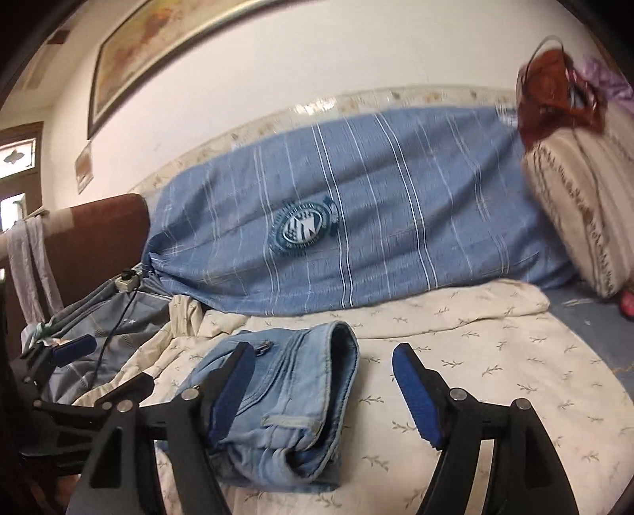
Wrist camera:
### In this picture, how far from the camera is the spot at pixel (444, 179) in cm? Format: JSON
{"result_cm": 42.0}

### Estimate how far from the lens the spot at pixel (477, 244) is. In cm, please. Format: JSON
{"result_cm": 38.5}

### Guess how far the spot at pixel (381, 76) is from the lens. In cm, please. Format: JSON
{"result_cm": 59.2}

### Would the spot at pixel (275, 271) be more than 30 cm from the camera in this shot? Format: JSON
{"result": true}

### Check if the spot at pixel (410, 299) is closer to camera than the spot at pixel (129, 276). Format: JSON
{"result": true}

